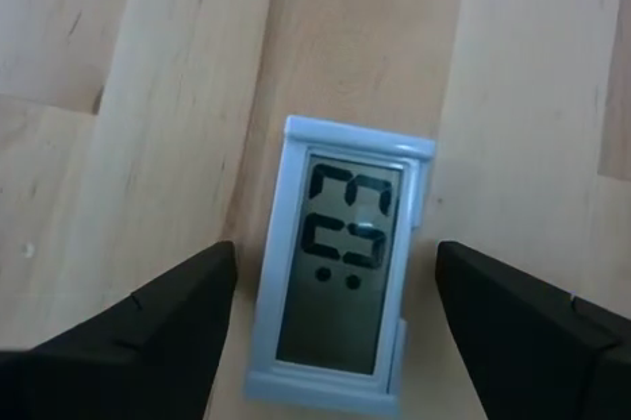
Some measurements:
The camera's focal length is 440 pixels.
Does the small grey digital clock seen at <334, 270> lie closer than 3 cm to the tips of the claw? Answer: Yep
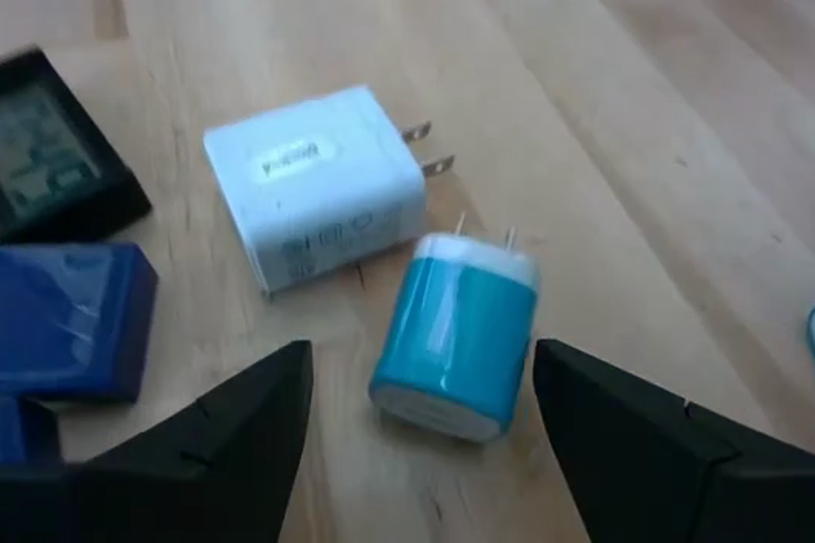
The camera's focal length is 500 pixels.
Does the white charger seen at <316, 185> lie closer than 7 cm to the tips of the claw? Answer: Yep
